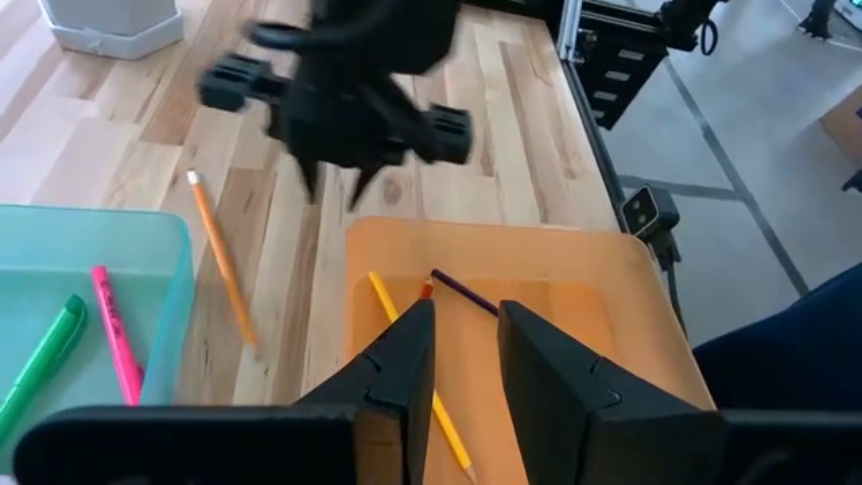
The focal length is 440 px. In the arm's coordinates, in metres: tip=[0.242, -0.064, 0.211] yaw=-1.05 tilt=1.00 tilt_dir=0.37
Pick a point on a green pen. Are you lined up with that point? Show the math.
Green pen: pixel (58, 342)
Where the gripper would land if lowered straight down: (376, 474)
Gap right in the image ≈ -0.213 m
Gap up in the image ≈ 0.068 m
Image right, in the arm's axes = (cos(yaw), sin(yaw)) = (cos(-1.05), sin(-1.05)) = (0.498, -0.867)
Image up, in the arm's axes = (-sin(yaw), cos(yaw)) = (0.867, 0.498)
Move = gap right × image right + gap up × image up = -0.213 × (0.498, -0.867) + 0.068 × (0.867, 0.498) = (-0.047, 0.219) m
Goal = tip + move = (0.242, -0.064) + (-0.047, 0.219) = (0.195, 0.155) m
Length of the move = √((-0.047)² + 0.219²) = 0.224 m
Lined up (within 0.02 m)? 0.224 ≥ 0.02, so no
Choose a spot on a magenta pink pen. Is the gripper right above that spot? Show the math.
Magenta pink pen: pixel (127, 368)
Where the gripper would land if lowered straight down: (376, 474)
Gap right in the image ≈ -0.167 m
Gap up in the image ≈ 0.054 m
Image right, in the arm's axes = (cos(yaw), sin(yaw)) = (cos(-1.05), sin(-1.05)) = (0.498, -0.867)
Image up, in the arm's axes = (-sin(yaw), cos(yaw)) = (0.867, 0.498)
Move = gap right × image right + gap up × image up = -0.167 × (0.498, -0.867) + 0.054 × (0.867, 0.498) = (-0.036, 0.172) m
Goal = tip + move = (0.242, -0.064) + (-0.036, 0.172) = (0.206, 0.108) m
Length of the move = √((-0.036)² + 0.172²) = 0.176 m
Lined up (within 0.02 m)? 0.176 ≥ 0.02, so no
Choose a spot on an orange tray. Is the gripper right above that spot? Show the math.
Orange tray: pixel (579, 274)
Where the gripper would land if lowered straight down: (376, 474)
Gap right in the image ≈ 0.176 m
Gap up in the image ≈ 0.171 m
Image right, in the arm's axes = (cos(yaw), sin(yaw)) = (cos(-1.05), sin(-1.05)) = (0.498, -0.867)
Image up, in the arm's axes = (-sin(yaw), cos(yaw)) = (0.867, 0.498)
Move = gap right × image right + gap up × image up = 0.176 × (0.498, -0.867) + 0.171 × (0.867, 0.498) = (0.236, -0.067) m
Goal = tip + move = (0.242, -0.064) + (0.236, -0.067) = (0.478, -0.131) m
Length of the move = √(0.236² + (-0.067)²) = 0.245 m
Lined up (within 0.02 m)? 0.245 ≥ 0.02, so no
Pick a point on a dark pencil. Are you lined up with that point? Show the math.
Dark pencil: pixel (438, 274)
Where the gripper would land if lowered straight down: (376, 474)
Gap right in the image ≈ 0.040 m
Gap up in the image ≈ 0.154 m
Image right, in the arm's axes = (cos(yaw), sin(yaw)) = (cos(-1.05), sin(-1.05)) = (0.498, -0.867)
Image up, in the arm's axes = (-sin(yaw), cos(yaw)) = (0.867, 0.498)
Move = gap right × image right + gap up × image up = 0.040 × (0.498, -0.867) + 0.154 × (0.867, 0.498) = (0.153, 0.042) m
Goal = tip + move = (0.242, -0.064) + (0.153, 0.042) = (0.395, -0.022) m
Length of the move = √(0.153² + 0.042²) = 0.159 m
Lined up (within 0.02 m)? 0.159 ≥ 0.02, so no
